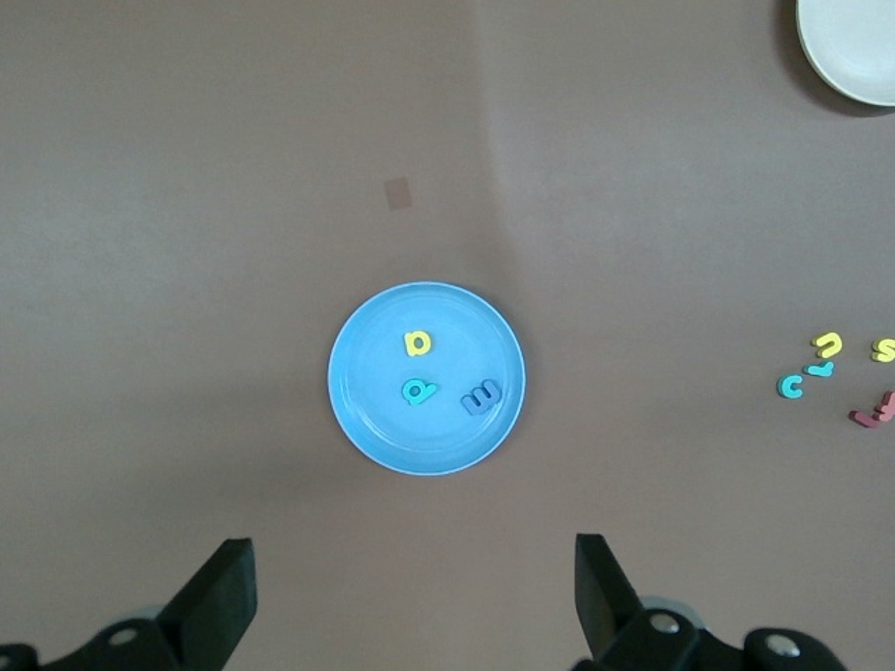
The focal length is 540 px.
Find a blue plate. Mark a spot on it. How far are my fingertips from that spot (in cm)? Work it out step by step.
Where the fingertips would meet: at (417, 546), depth ≈ 16.4 cm
Blue plate: at (427, 366), depth ≈ 56.2 cm
Forward = object depth − fingertip depth = 56.2 − 16.4 = 39.8 cm
Right of the fingertips ≈ -1.5 cm
Down from the fingertips ≈ -3.6 cm
Distance = √(forward² + right² + down²) = √(39.8² + (-1.5)² + (-3.6)²) = 40.0 cm
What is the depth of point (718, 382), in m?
0.571
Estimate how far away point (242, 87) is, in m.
0.530
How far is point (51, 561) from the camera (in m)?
0.589
